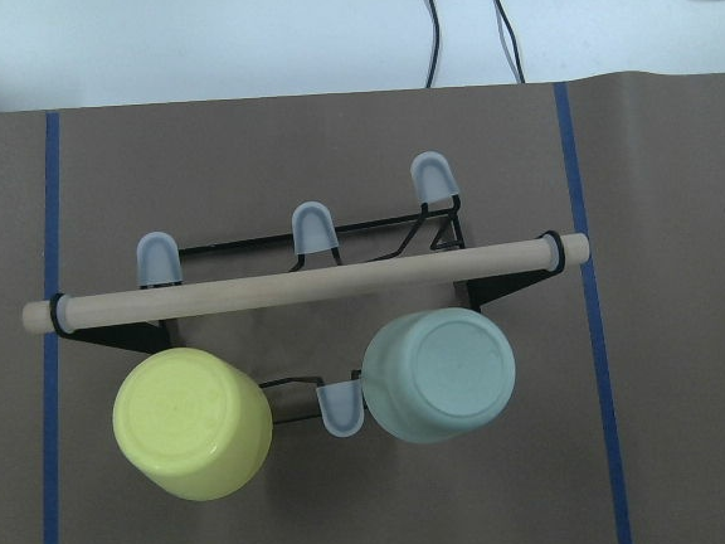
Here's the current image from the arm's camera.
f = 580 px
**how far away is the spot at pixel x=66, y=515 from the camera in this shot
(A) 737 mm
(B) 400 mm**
B

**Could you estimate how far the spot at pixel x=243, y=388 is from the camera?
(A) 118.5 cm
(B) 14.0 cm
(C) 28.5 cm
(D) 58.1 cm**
C

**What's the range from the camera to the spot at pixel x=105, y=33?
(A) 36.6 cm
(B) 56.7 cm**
B

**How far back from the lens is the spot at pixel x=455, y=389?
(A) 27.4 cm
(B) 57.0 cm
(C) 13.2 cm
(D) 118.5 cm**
A

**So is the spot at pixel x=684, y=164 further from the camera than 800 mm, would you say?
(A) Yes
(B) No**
B

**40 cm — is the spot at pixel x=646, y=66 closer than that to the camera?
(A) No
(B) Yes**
A

